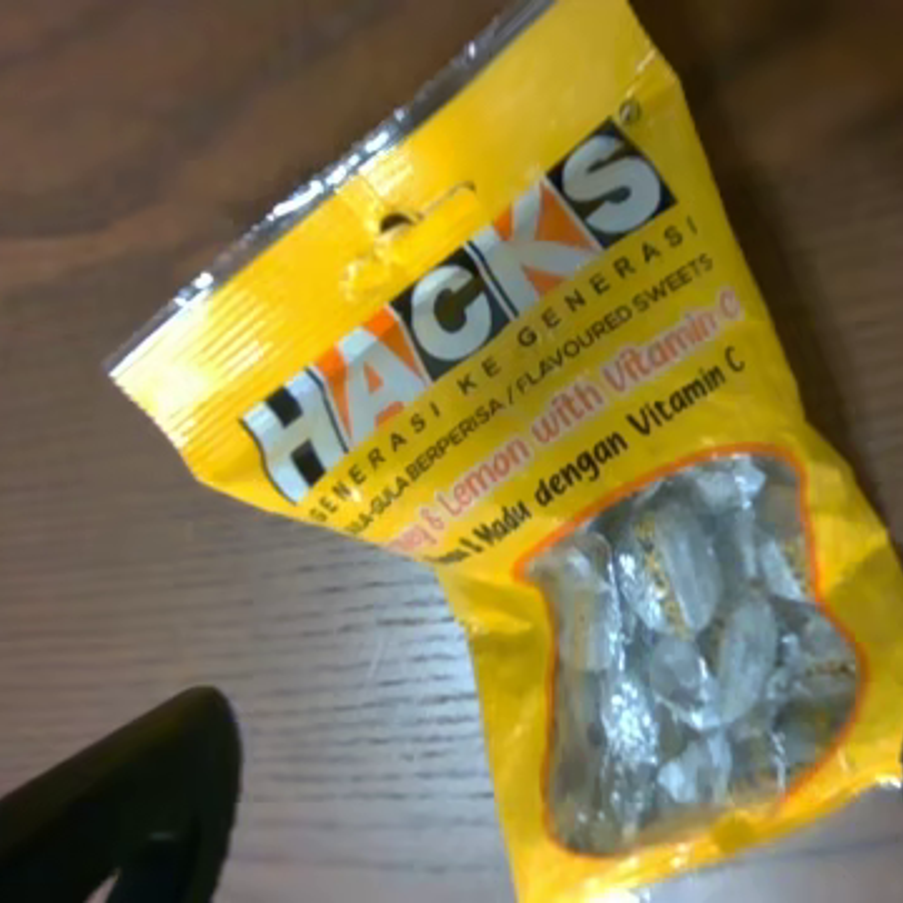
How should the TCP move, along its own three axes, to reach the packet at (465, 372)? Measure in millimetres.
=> 18mm to the left, 23mm up and 66mm forward
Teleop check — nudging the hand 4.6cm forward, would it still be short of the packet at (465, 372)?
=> yep
